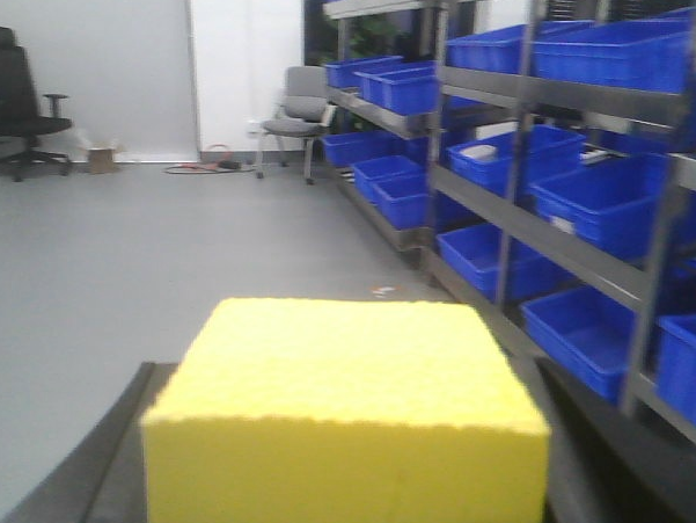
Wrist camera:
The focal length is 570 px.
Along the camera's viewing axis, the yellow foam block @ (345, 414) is 2.8 inches out.
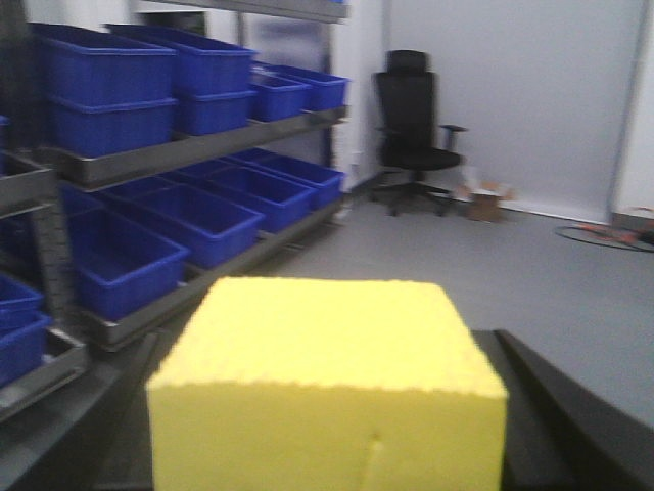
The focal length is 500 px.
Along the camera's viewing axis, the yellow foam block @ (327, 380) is 2.8 inches out.
